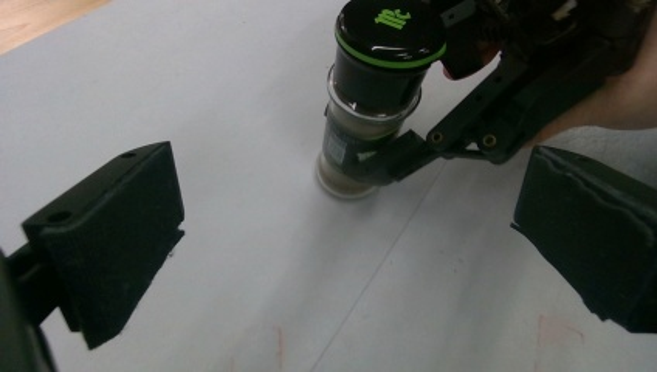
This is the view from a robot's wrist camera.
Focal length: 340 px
Input: For the log: distance between the grinder jar at (375, 101) and the black cap at (388, 25) in cm? Return JSON.
Output: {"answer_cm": 2.8}
Input: Report the depth value at the black cap at (388, 25). Give it in cm. Return JSON.
Output: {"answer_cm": 12.5}
Input: Which one's nearer, the spot at pixel (203, 354) or the spot at pixel (608, 203)? Return JSON.
Output: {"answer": "spot at pixel (608, 203)"}
Input: Tell me if the grinder jar at (375, 101) is beyond 7.5 centimeters from the camera. Return JSON.
Output: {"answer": true}
Input: Give an estimate of the distance between the spot at pixel (203, 354) and the spot at pixel (132, 324). Give it in cm. Return JSON.
Output: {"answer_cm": 3.8}
Input: whats closer to the camera the spot at pixel (171, 324) or the spot at pixel (110, 138)
Return JSON.
Output: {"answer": "spot at pixel (171, 324)"}
Input: Tell me whether the spot at pixel (132, 324) is closer to the camera than the spot at pixel (436, 107). Return JSON.
Output: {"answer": true}
